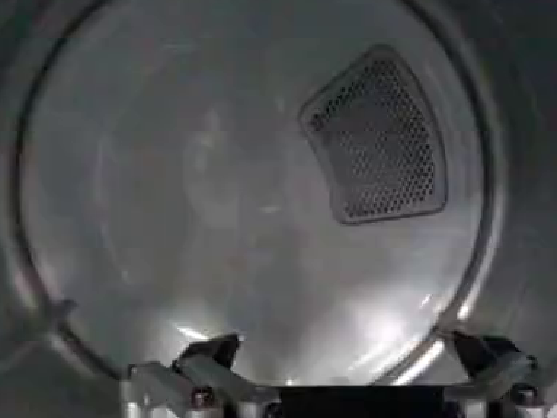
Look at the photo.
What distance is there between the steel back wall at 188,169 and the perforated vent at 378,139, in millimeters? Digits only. 236
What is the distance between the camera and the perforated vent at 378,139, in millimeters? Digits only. 574
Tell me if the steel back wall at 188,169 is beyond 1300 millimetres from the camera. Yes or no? no
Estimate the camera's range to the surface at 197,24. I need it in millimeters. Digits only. 555
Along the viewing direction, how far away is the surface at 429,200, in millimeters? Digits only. 578
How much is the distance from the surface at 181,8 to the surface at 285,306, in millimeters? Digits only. 375
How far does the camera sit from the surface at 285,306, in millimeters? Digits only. 611
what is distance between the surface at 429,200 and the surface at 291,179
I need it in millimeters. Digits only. 172
